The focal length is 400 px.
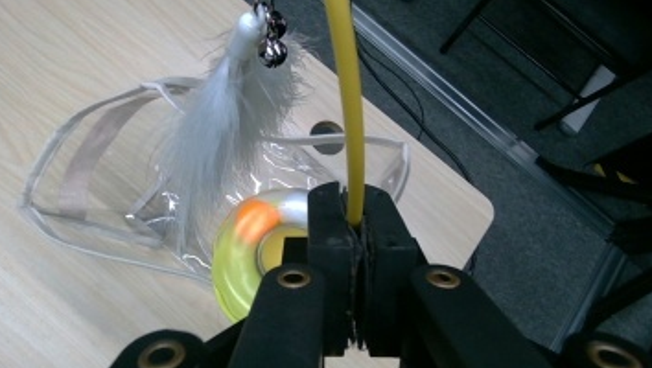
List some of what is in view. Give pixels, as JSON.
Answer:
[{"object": "thin yellow wand", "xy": [349, 100]}]

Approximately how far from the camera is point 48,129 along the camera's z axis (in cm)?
47.1

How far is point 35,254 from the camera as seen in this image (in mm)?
433

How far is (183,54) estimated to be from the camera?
1.742 feet

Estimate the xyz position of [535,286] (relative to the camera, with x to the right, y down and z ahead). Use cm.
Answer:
(64.4, 31.6, 125.0)

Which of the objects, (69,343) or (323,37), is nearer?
(69,343)

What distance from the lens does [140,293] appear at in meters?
0.445

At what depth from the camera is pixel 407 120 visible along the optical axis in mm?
1320

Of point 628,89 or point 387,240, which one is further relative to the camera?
point 628,89

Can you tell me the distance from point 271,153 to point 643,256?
140.5 cm

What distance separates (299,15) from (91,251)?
1.128 metres

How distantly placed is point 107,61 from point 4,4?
0.495 ft

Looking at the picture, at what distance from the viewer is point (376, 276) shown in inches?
3.13

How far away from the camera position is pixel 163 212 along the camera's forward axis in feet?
1.555

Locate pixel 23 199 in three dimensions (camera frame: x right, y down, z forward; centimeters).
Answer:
(-26.5, 1.4, 33.8)

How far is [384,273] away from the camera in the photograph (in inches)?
3.12

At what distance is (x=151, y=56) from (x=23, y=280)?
1.020 feet
